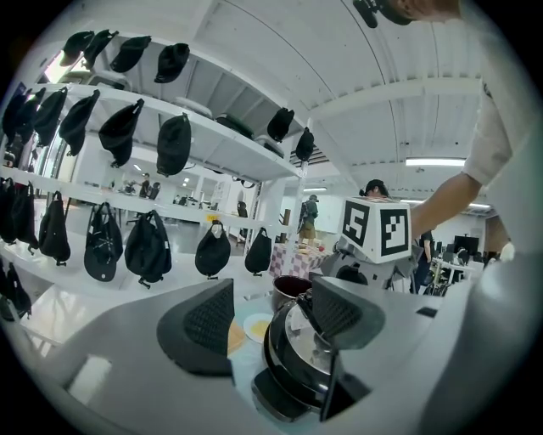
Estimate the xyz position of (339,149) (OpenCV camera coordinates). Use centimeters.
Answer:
(151.0, -150.5, 257.4)

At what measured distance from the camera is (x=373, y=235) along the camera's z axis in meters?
0.117

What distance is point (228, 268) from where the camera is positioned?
0.916 metres

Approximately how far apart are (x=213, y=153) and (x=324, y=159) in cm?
384.8

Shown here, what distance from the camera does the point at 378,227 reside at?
0.113m

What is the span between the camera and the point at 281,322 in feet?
0.617

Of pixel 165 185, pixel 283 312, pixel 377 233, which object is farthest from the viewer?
pixel 165 185

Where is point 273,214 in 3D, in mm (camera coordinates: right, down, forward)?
(-4, -10, 1397)

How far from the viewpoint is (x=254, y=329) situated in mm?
364

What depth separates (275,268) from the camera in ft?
4.721

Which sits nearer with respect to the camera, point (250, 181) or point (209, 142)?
point (209, 142)

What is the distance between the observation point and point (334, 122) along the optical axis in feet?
6.055

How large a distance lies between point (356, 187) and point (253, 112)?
4128mm

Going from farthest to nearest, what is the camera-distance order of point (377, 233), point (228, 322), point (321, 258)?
point (321, 258) > point (377, 233) > point (228, 322)

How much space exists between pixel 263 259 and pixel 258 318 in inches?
11.91

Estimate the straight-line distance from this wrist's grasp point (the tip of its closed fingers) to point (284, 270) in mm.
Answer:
895

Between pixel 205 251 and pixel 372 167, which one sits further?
pixel 372 167

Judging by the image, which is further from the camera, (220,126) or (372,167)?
(372,167)

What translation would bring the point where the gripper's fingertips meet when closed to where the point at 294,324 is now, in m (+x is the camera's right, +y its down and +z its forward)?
(0.029, 0.138, 0.075)

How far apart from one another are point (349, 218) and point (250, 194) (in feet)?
12.126

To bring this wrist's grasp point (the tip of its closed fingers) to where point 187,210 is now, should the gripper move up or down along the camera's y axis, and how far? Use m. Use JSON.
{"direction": "up", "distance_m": 0.075}

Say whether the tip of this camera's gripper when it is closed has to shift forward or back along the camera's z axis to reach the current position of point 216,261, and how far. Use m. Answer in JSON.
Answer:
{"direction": "forward", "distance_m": 0.382}

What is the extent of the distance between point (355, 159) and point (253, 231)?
306.5 cm

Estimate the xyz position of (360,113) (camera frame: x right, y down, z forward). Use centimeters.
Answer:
(134.2, -159.2, 145.6)

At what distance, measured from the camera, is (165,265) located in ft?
1.259

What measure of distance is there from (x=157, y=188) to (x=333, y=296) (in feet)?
12.317

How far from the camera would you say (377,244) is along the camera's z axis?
112 millimetres
